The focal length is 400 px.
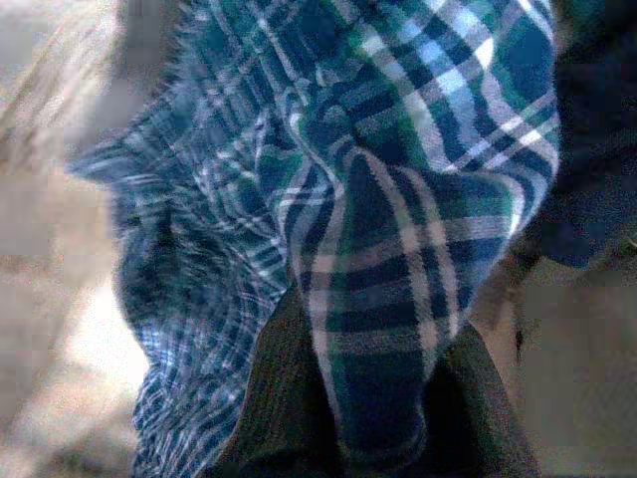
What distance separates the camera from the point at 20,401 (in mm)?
698

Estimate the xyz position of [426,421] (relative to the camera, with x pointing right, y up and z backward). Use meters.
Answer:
(0.017, -0.029, -0.062)

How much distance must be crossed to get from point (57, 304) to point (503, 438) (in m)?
0.923

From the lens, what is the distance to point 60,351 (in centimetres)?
75.2

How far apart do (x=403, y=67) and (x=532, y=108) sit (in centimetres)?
2.4

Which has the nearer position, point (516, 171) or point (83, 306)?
point (516, 171)

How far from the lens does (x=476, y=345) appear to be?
0.223 feet

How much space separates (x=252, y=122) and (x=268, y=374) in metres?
0.074

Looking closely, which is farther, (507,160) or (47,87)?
(47,87)

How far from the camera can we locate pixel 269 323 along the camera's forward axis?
0.237 ft

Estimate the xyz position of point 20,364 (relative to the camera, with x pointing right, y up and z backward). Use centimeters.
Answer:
(-53.6, -23.7, -72.7)

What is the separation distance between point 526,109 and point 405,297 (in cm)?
4.2

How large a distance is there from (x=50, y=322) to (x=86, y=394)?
6.46 inches

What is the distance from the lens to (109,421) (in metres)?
0.708

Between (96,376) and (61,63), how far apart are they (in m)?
0.922

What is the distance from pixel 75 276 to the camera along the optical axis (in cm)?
83.4

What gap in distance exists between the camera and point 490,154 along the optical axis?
7.2 cm

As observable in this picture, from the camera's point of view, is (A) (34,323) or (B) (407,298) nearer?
(B) (407,298)

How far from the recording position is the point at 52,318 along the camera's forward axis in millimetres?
781

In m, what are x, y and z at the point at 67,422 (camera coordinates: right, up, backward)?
(-0.433, -0.326, -0.696)

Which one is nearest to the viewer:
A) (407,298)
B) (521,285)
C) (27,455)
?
(407,298)

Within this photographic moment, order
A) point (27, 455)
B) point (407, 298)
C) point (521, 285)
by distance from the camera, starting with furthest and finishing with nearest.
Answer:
point (521, 285) > point (27, 455) > point (407, 298)

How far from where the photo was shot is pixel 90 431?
695 mm
